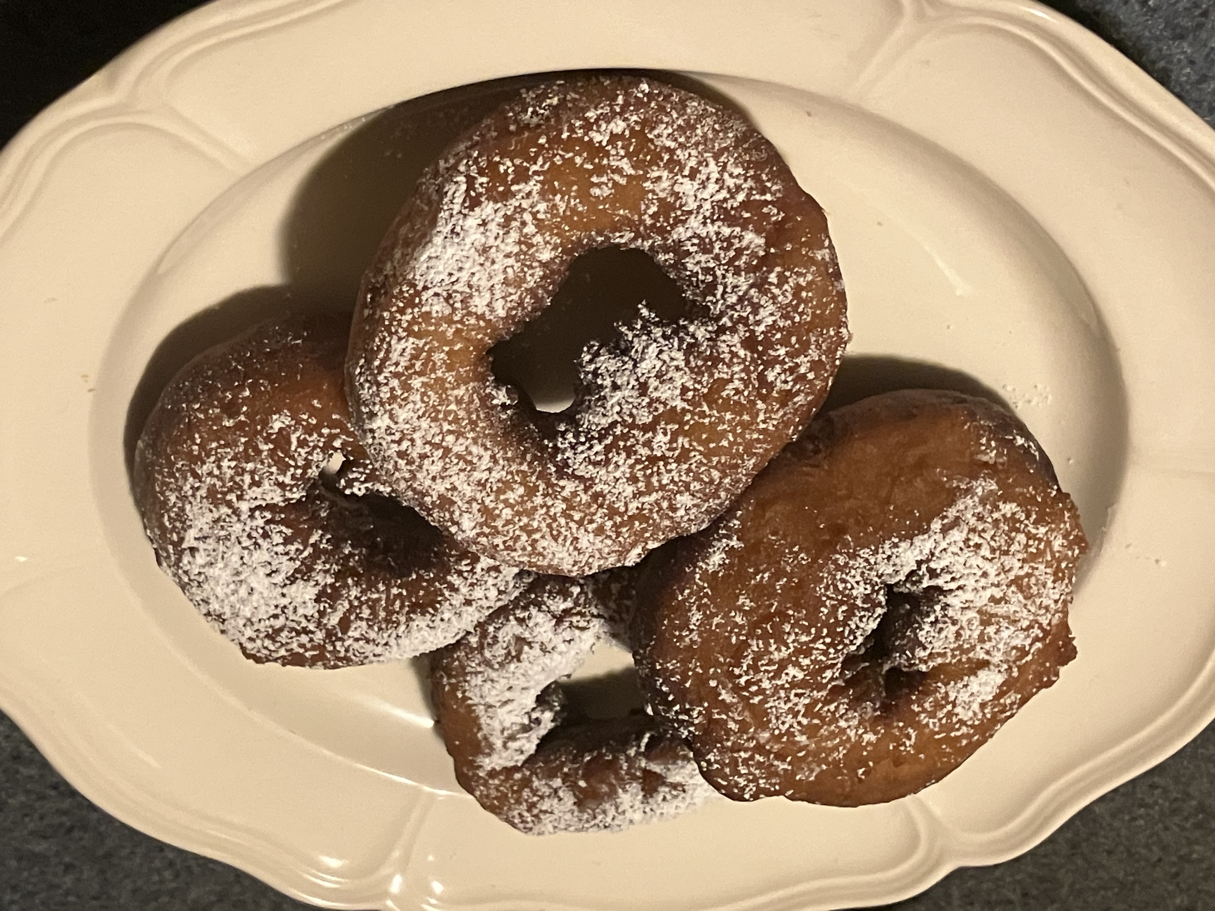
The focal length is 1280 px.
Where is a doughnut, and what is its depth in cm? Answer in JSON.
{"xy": [635, 379], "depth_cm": 25.8}
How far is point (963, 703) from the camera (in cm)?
28.3
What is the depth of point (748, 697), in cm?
28.0
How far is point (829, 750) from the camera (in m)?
0.284
